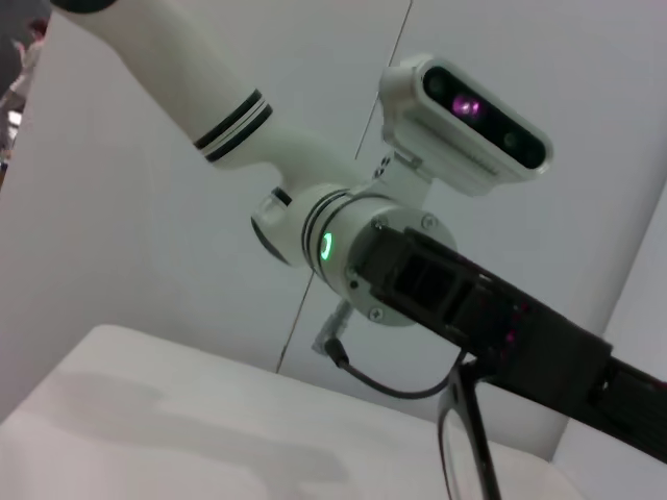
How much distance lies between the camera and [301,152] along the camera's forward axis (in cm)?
40.2

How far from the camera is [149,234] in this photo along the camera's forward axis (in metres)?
0.729

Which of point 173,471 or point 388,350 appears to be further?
point 388,350

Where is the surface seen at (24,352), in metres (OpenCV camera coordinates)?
(-0.370, 0.118, 0.747)

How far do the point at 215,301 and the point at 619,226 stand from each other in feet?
1.607

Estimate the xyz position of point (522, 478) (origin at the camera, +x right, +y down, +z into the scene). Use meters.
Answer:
(0.204, 0.255, 0.716)

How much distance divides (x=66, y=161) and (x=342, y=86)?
319 mm

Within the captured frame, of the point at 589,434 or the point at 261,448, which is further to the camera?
the point at 589,434

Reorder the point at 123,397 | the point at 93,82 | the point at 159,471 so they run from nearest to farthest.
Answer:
the point at 159,471 → the point at 123,397 → the point at 93,82

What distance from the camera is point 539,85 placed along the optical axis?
0.719 meters

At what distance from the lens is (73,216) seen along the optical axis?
2.366 feet

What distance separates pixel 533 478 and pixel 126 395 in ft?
1.520

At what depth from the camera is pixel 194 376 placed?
0.640m

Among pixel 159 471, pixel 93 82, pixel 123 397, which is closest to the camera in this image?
pixel 159 471

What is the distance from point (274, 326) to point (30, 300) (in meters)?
0.281

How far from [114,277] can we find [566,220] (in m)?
0.535

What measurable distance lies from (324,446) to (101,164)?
15.61 inches

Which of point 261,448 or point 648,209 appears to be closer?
point 261,448

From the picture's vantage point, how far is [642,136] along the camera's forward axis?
741 mm

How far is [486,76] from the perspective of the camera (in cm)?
71.2

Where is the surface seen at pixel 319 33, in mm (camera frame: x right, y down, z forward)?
(-23, -237, 688)

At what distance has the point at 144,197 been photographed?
0.721 m

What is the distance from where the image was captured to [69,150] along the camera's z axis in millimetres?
709
